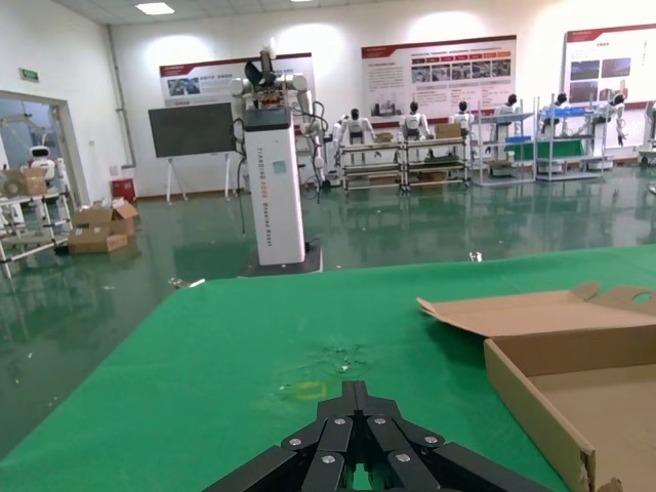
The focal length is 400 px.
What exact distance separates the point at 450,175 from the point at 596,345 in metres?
5.808

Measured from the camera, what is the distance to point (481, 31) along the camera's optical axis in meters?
6.198

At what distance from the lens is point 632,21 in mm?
5988

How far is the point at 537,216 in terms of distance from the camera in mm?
4037

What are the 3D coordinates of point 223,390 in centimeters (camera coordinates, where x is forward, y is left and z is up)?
(53.1, 13.4, -19.3)

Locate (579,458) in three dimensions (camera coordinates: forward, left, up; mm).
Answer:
(307, -196, -166)

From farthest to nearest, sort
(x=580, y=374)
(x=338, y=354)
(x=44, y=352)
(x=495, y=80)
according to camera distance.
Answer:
(x=495, y=80)
(x=44, y=352)
(x=338, y=354)
(x=580, y=374)

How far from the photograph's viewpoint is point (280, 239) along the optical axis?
2849 millimetres

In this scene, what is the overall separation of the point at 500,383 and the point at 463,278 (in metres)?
0.410

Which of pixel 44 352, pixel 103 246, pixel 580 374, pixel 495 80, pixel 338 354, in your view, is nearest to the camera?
pixel 580 374

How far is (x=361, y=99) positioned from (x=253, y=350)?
645.1 cm

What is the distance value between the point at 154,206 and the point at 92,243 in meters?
1.740

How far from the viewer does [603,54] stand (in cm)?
608.6

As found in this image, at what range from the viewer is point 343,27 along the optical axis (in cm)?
626.8

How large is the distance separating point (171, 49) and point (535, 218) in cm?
591.2

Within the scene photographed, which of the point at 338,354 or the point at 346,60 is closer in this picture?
the point at 338,354

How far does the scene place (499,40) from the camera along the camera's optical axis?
20.384 ft

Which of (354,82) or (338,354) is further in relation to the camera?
(354,82)

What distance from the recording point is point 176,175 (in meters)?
6.713

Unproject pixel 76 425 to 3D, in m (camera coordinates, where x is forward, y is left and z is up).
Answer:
(0.481, 0.301, -0.220)

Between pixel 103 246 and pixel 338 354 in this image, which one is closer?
pixel 338 354

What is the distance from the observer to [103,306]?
293.7 centimetres

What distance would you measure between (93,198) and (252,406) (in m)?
6.716
